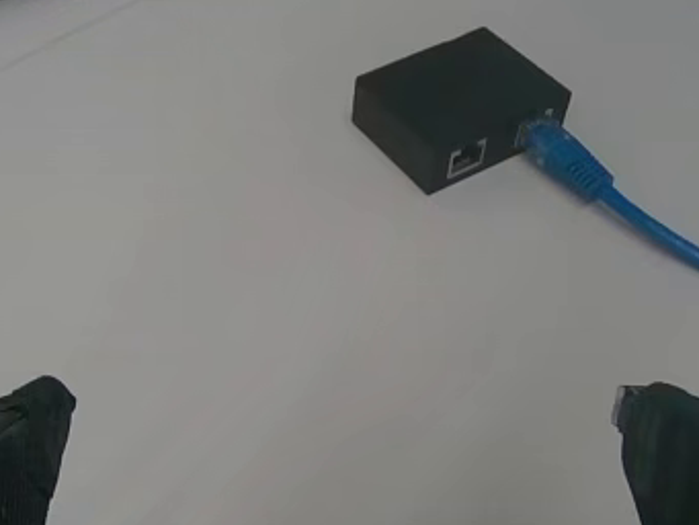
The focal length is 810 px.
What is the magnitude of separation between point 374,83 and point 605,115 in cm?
8.2

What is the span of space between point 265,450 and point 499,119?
0.130 m

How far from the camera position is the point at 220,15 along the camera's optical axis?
33.2cm

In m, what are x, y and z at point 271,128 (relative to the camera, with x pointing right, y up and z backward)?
(-0.027, 0.046, -0.284)

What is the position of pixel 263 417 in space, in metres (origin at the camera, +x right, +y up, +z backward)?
(-0.022, -0.040, -0.205)

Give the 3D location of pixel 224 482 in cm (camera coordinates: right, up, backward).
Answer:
(-3.0, -5.4, -19.2)

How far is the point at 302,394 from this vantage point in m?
0.210

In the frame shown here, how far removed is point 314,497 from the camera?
0.619ft

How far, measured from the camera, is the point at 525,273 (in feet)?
0.791

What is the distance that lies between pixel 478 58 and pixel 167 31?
0.124 m

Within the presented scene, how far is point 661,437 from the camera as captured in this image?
3.57 inches

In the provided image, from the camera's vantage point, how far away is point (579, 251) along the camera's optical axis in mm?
248

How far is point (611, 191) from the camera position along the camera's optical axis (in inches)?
10.15

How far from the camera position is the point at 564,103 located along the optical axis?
275mm

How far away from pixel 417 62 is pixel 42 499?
224 millimetres

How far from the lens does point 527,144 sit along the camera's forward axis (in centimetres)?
27.1

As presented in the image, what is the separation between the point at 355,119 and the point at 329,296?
7.6 cm

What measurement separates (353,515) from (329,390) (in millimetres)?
37
